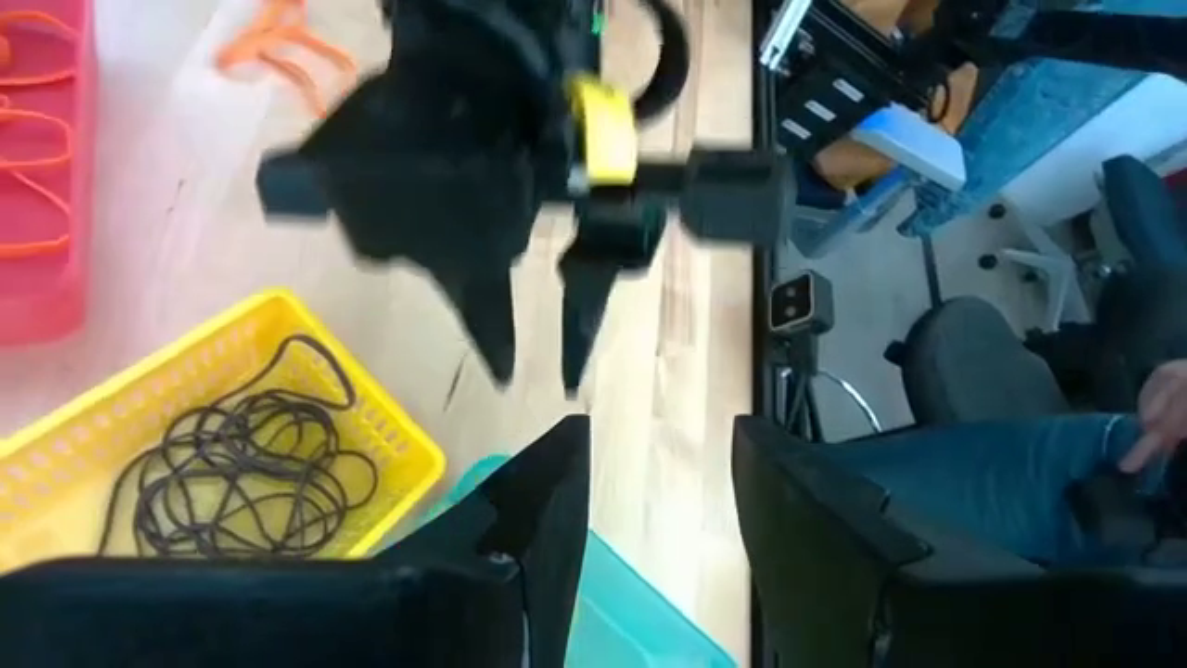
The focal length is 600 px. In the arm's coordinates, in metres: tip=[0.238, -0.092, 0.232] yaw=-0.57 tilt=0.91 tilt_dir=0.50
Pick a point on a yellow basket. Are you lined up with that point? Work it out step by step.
Yellow basket: at (63, 457)
Going straight down, the gripper lands at: (370, 549)
Error right in the image ≈ -0.124 m
Error up in the image ≈ 0.026 m
Image right, in the arm's axes = (cos(yaw), sin(yaw)) = (cos(-0.57), sin(-0.57)) = (0.842, -0.540)
Image up, in the arm's axes = (-sin(yaw), cos(yaw)) = (0.540, 0.842)
Move = error right × image right + error up × image up = -0.124 × (0.842, -0.540) + 0.026 × (0.540, 0.842) = (-0.090, 0.089) m
Goal = tip + move = (0.238, -0.092) + (-0.090, 0.089) = (0.148, -0.003) m
Distance to move = √((-0.090)² + 0.089²) = 0.127 m
Lined up (within 0.02 m)? 0.127 ≥ 0.02, so no
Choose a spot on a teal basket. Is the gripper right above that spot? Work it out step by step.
Teal basket: at (633, 631)
Going straight down, the gripper lands at: (370, 549)
Error right in the image ≈ 0.154 m
Error up in the image ≈ -0.040 m
Image right, in the arm's axes = (cos(yaw), sin(yaw)) = (cos(-0.57), sin(-0.57)) = (0.842, -0.540)
Image up, in the arm's axes = (-sin(yaw), cos(yaw)) = (0.540, 0.842)
Move = error right × image right + error up × image up = 0.154 × (0.842, -0.540) + (-0.040) × (0.540, 0.842) = (0.108, -0.117) m
Goal = tip + move = (0.238, -0.092) + (0.108, -0.117) = (0.346, -0.209) m
Distance to move = √(0.108² + (-0.117)²) = 0.159 m
Lined up (within 0.02 m)? 0.159 ≥ 0.02, so no
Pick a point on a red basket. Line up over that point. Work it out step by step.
Red basket: at (43, 321)
Going straight down, the gripper lands at: (370, 549)
Error right in the image ≈ -0.145 m
Error up in the image ≈ 0.078 m
Image right, in the arm's axes = (cos(yaw), sin(yaw)) = (cos(-0.57), sin(-0.57)) = (0.842, -0.540)
Image up, in the arm's axes = (-sin(yaw), cos(yaw)) = (0.540, 0.842)
Move = error right × image right + error up × image up = -0.145 × (0.842, -0.540) + 0.078 × (0.540, 0.842) = (-0.080, 0.144) m
Goal = tip + move = (0.238, -0.092) + (-0.080, 0.144) = (0.158, 0.052) m
Distance to move = √((-0.080)² + 0.144²) = 0.165 m
Lined up before moving (within 0.02 m)? 0.165 ≥ 0.02, so no
